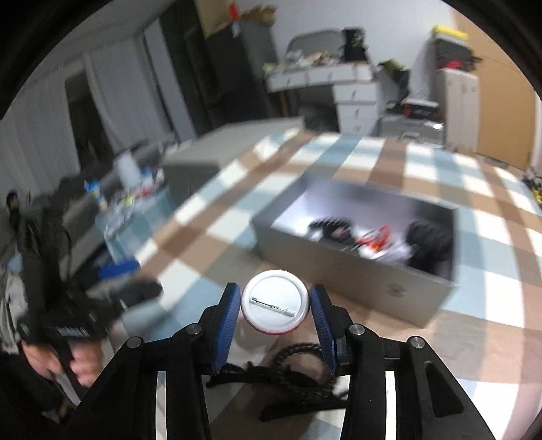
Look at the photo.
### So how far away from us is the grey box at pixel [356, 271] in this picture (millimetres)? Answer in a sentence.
The camera is 146 millimeters from the grey box at pixel [356, 271].

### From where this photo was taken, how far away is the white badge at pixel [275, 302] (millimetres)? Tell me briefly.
Maybe 119 millimeters.

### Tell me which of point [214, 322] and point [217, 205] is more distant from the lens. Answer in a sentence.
Point [217, 205] lies farther out.

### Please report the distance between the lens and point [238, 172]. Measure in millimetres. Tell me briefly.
441 millimeters or so.

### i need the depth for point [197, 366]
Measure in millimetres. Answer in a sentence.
It's about 60 millimeters away.

